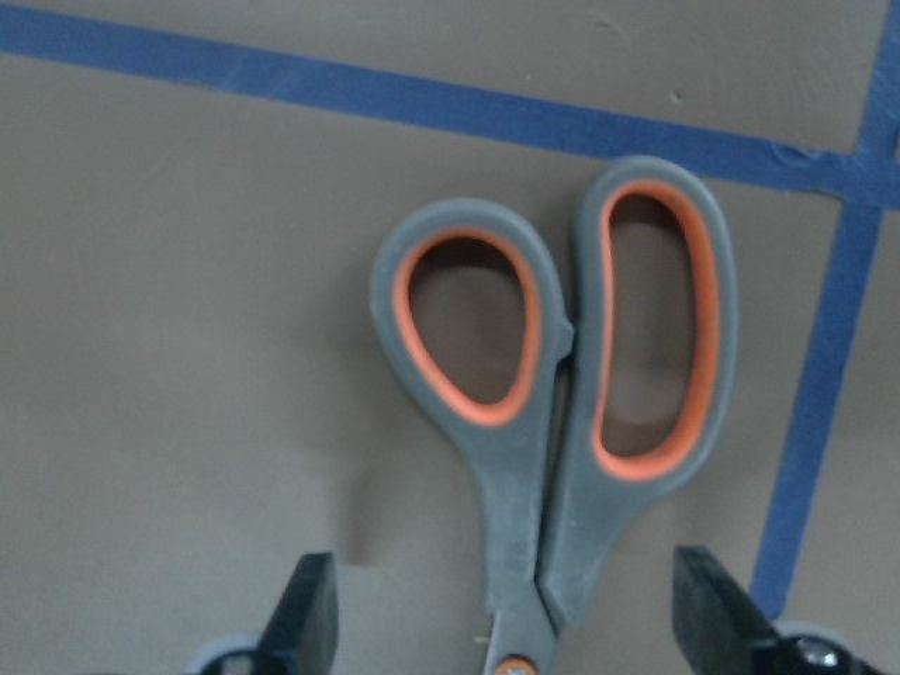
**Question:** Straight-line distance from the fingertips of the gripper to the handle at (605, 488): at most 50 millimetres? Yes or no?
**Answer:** Yes.

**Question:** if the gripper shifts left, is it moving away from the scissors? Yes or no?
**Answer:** Yes.

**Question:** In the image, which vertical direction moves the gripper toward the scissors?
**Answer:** Up.

